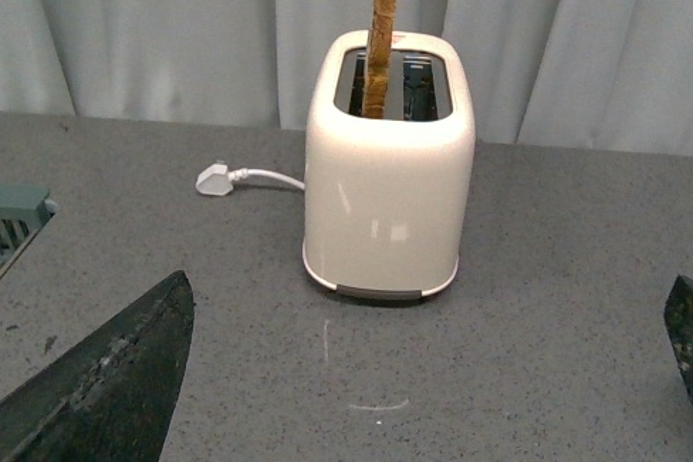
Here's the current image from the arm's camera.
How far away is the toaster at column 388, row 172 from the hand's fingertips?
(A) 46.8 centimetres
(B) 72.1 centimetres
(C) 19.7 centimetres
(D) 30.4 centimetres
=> (D) 30.4 centimetres
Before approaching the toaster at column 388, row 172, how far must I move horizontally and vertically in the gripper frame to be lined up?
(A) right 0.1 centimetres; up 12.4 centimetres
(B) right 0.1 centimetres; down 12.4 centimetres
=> (B) right 0.1 centimetres; down 12.4 centimetres
